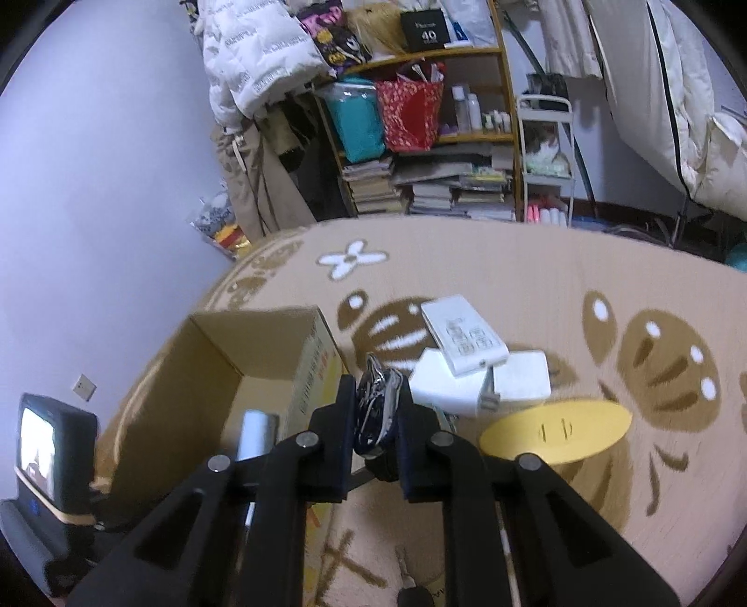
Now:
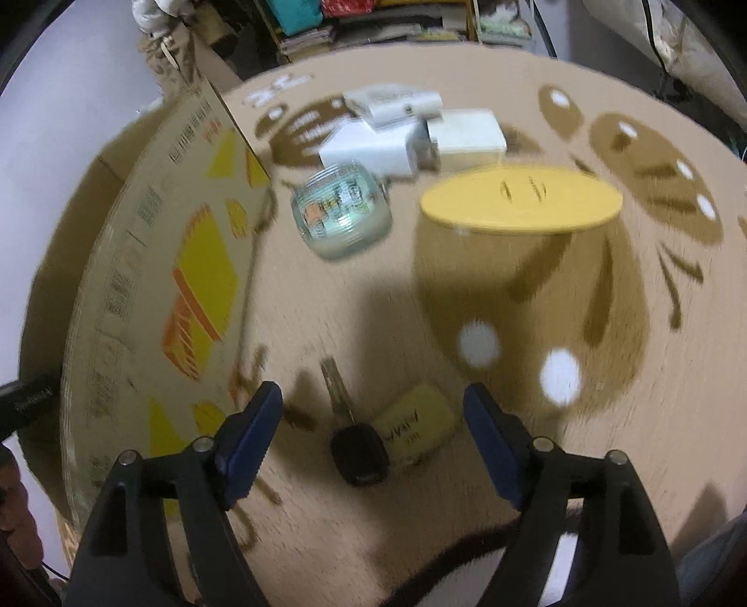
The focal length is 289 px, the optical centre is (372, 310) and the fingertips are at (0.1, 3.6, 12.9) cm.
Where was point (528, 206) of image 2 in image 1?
[557, 444]
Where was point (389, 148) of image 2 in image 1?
[464, 399]
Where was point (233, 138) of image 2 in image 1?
[334, 362]
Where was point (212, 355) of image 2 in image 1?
[314, 535]
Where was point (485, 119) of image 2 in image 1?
[538, 361]
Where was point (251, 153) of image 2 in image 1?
[341, 361]
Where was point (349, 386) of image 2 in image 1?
[414, 563]
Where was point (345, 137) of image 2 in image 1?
[428, 377]
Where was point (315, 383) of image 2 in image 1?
[389, 558]
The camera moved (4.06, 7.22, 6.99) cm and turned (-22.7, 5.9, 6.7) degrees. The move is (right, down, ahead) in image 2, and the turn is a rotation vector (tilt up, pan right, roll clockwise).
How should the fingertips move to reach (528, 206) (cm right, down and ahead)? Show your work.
Match in image 1: (557, 444)
Lens distortion: too large to triangulate
Depth: about 14.3 cm
Right of the camera: about 9.1 cm
Down from the camera: about -6.1 cm
Offset = (right, down, depth) - fingertips = (9.1, -6.1, 14.3) - (0.1, 3.6, 12.9) = (9.0, -9.7, 1.4) cm
Between the fingers? no
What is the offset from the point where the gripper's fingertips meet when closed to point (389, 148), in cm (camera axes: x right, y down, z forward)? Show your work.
Match in image 1: (464, 399)
Lens distortion: too large to triangulate
Depth: about 15.2 cm
Right of the camera: about 1.0 cm
Down from the camera: about -9.6 cm
Offset = (right, down, depth) - fingertips = (1.0, -9.6, 15.2) - (0.1, 3.6, 12.9) = (0.9, -13.2, 2.3) cm
Between the fingers? no
